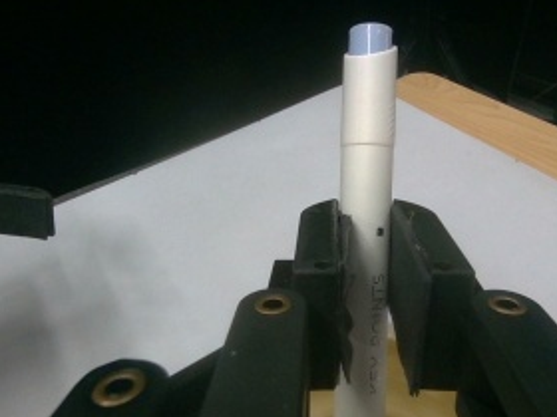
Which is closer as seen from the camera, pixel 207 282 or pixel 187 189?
pixel 207 282

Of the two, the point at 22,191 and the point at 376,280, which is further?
the point at 22,191

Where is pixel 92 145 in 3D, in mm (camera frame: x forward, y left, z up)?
(906, 368, 125)

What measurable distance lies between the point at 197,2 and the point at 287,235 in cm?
71.6

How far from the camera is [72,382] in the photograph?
0.245 metres

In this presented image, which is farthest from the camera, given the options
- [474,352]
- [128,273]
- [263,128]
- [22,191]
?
[263,128]

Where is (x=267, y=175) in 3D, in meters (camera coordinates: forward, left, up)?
(0.358, 0.008, 0.027)

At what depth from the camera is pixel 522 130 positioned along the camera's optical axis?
38.9 cm

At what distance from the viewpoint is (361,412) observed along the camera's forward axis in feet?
0.277

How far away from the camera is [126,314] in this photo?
0.898 feet

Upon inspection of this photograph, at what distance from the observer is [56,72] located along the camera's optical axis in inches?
32.02

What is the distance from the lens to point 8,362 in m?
0.261

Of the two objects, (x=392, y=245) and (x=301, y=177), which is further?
(x=301, y=177)

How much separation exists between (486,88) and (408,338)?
1.513 m

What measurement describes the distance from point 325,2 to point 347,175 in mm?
1031

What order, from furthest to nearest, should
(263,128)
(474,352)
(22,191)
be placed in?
(263,128) → (22,191) → (474,352)

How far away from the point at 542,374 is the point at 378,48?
0.058 m

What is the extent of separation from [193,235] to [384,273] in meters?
0.244

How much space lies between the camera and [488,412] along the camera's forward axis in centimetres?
6.2

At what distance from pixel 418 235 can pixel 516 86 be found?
1493 millimetres

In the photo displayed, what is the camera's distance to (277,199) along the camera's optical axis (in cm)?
33.3

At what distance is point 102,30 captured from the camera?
0.815m

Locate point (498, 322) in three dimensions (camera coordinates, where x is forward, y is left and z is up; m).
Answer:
(0.061, -0.033, -0.017)
